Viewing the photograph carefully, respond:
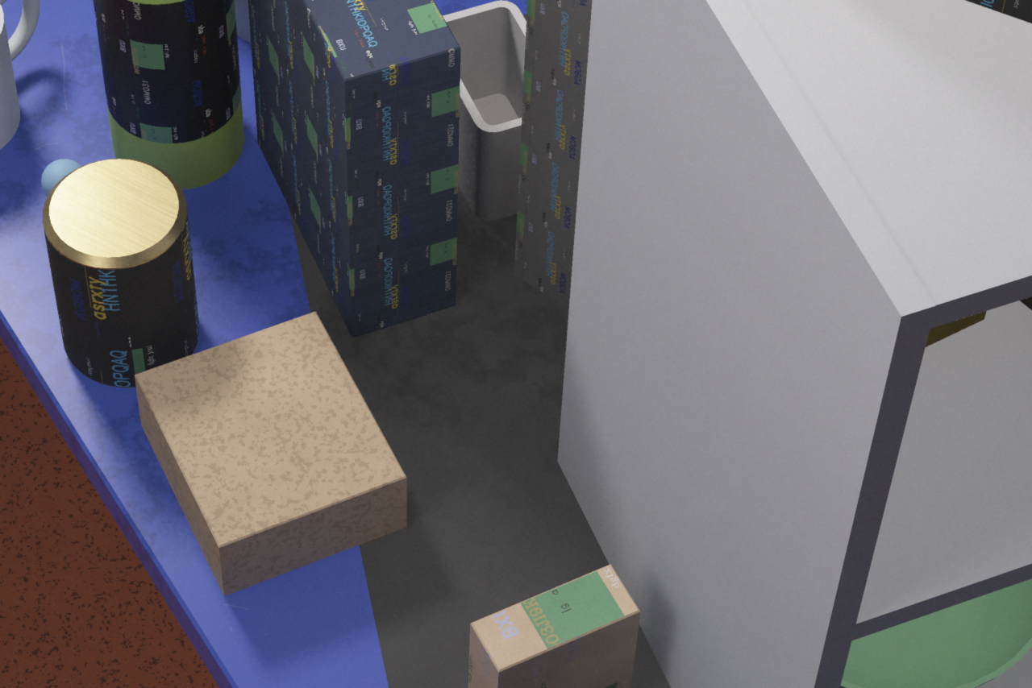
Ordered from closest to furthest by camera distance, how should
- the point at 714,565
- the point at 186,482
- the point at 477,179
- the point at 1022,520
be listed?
the point at 1022,520 → the point at 714,565 → the point at 186,482 → the point at 477,179

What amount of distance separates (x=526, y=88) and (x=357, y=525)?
0.24 metres

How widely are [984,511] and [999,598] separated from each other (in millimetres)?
220

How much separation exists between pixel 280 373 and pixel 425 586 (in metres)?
0.14

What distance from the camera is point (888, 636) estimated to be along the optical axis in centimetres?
134.9

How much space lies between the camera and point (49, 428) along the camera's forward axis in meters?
2.31

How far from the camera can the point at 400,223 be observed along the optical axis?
4.637ft

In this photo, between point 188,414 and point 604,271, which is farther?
point 188,414

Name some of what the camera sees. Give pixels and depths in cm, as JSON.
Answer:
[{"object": "can", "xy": [121, 269], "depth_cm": 136.6}]

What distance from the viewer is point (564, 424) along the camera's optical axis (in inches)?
54.90

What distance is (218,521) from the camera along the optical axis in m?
1.34

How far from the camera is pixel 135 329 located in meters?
1.41

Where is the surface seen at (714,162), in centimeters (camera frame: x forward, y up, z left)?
(106.9, 7.2, -7.9)

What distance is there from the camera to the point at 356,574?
1383mm

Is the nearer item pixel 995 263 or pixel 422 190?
pixel 995 263

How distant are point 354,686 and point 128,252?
0.812 feet

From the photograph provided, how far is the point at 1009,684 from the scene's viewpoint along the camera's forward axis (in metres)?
1.34

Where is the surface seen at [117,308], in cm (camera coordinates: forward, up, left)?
(139.0, 1.9, 20.6)
